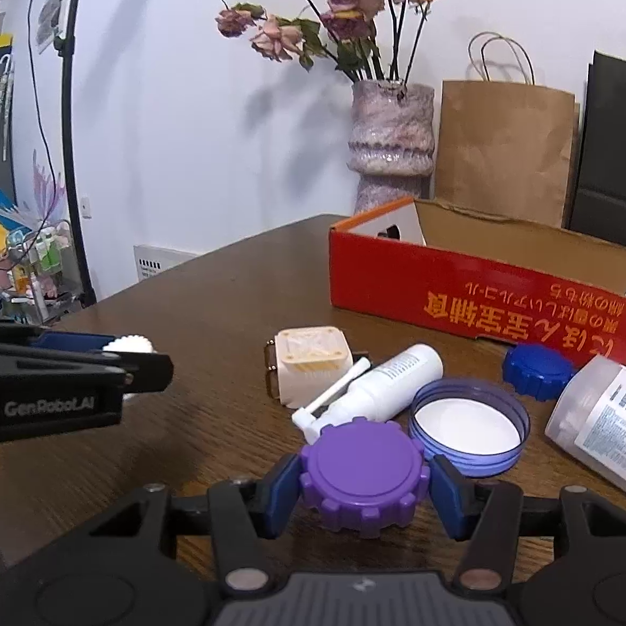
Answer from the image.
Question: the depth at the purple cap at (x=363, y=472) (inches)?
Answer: Roughly 5.4 in from the viewpoint.

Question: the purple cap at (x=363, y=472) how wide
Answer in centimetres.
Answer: 4.6 cm

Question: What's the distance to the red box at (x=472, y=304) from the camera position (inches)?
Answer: Roughly 11.8 in from the viewpoint.

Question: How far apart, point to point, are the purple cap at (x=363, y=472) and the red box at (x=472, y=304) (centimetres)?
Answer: Around 20.3 cm, point to point.

